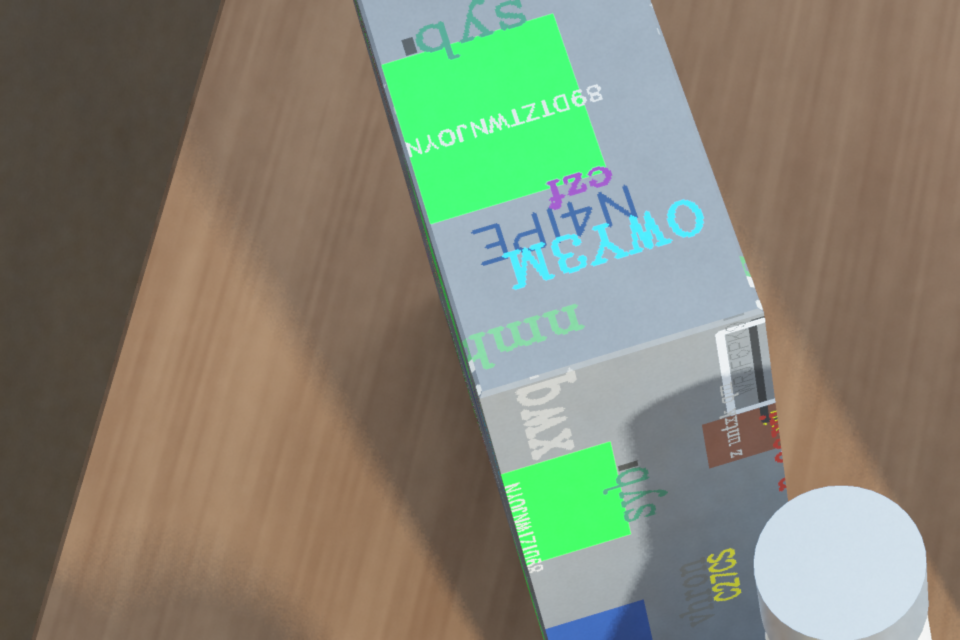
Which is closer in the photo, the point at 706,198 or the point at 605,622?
the point at 706,198

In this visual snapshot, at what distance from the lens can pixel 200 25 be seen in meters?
1.37

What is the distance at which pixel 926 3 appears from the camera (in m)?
0.94

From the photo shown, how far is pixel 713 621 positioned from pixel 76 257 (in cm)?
57.2

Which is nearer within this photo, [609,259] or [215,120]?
[609,259]

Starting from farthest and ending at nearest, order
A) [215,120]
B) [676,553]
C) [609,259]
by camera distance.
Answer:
[215,120], [676,553], [609,259]

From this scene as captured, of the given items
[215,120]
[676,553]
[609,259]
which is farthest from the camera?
[215,120]

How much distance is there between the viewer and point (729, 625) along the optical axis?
2.420ft

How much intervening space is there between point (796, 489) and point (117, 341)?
503mm

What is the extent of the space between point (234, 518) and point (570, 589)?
200 mm

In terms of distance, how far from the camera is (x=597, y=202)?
0.65m

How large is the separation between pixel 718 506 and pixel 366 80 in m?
0.29

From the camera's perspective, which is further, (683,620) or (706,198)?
(683,620)

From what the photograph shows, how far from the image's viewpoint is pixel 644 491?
67.6 centimetres

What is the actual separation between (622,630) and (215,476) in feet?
0.64

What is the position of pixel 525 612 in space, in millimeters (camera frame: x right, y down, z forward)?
(11, 73, 862)

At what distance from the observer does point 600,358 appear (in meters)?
0.63

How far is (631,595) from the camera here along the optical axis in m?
0.71

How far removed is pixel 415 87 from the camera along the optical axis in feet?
2.18

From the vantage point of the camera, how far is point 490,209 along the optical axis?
2.124 ft

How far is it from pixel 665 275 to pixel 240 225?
31.1cm

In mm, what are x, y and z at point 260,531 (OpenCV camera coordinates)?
(-56, 54, 883)

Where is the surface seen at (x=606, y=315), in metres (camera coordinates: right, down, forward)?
(0.023, -0.001, 0.633)
